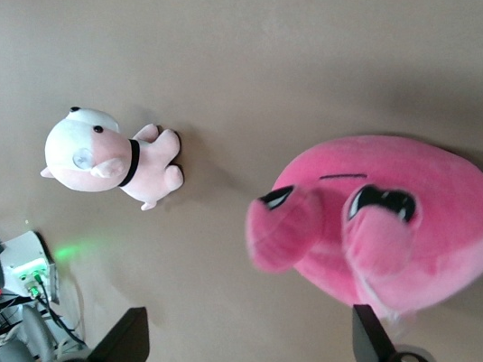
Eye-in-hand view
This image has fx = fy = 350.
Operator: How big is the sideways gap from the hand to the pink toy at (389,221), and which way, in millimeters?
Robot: 85 mm right
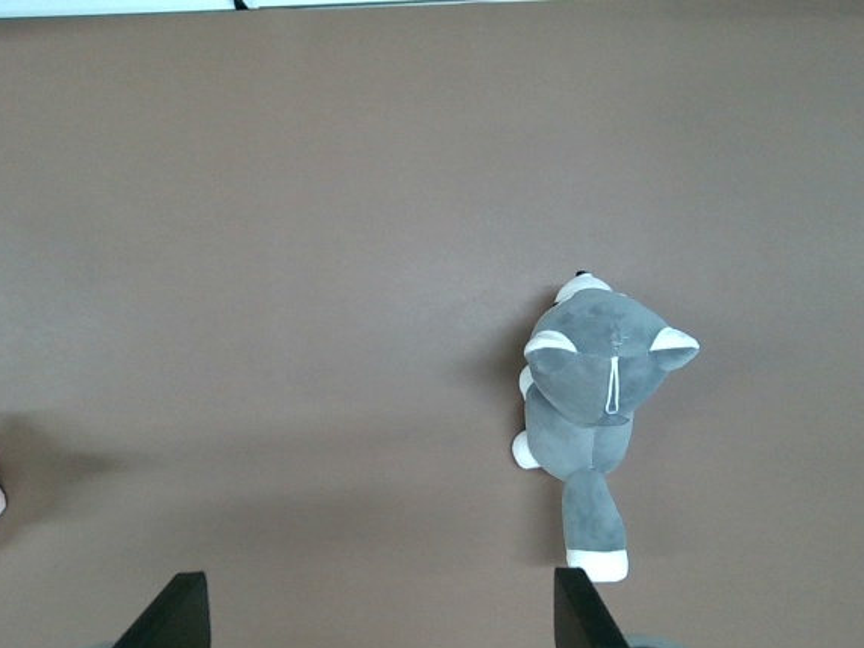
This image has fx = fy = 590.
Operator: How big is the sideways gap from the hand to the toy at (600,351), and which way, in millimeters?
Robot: 156 mm right
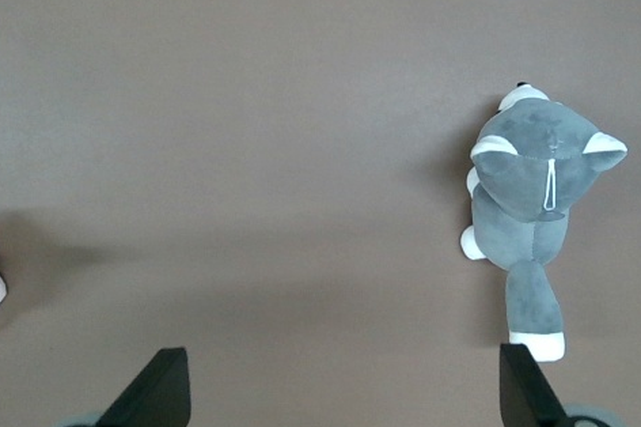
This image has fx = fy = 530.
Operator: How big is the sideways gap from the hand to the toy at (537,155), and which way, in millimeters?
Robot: 153 mm right
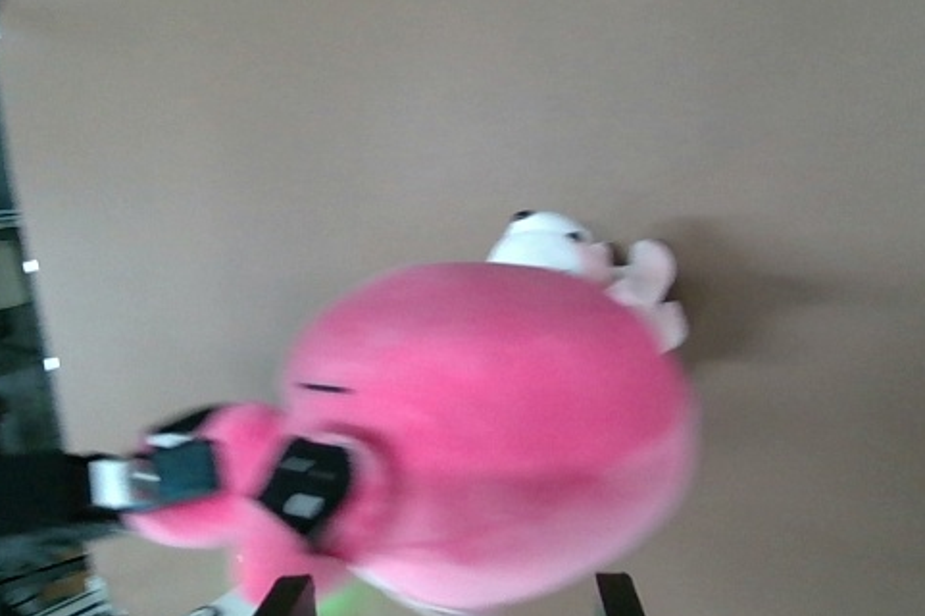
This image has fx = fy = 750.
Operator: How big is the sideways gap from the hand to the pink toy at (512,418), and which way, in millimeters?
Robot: 15 mm right
